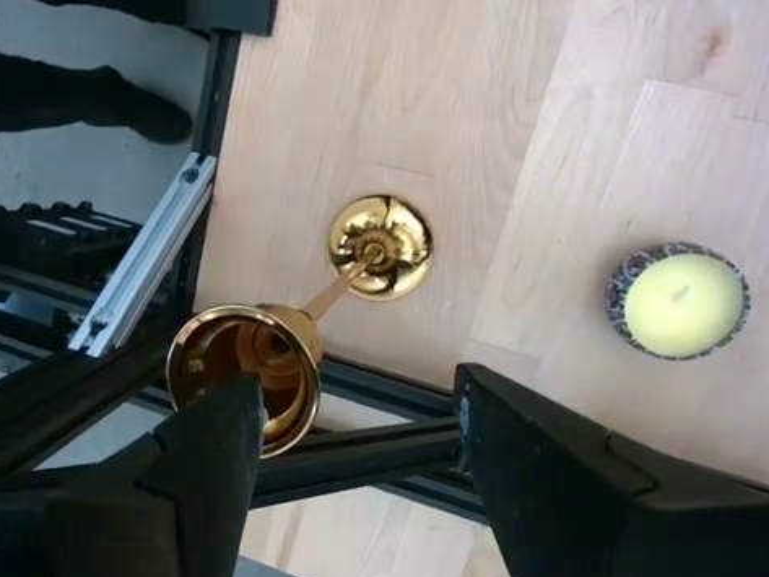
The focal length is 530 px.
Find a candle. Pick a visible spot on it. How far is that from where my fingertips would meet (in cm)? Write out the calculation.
Where the fingertips would meet: at (359, 387), depth ≈ 10.9 cm
Candle: at (678, 298), depth ≈ 27.0 cm
Forward = object depth - fingertip depth = 27.0 - 10.9 = 16.1 cm
Right of the fingertips ≈ 18.1 cm
Down from the fingertips ≈ -1.8 cm
Total distance = sqrt(forward^2 + right^2 + down^2) = sqrt(16.1^2 + 18.1^2 + (-1.8)^2) = 24.3 cm
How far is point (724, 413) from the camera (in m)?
0.31
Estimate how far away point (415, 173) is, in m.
0.32
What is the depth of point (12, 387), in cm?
23.5
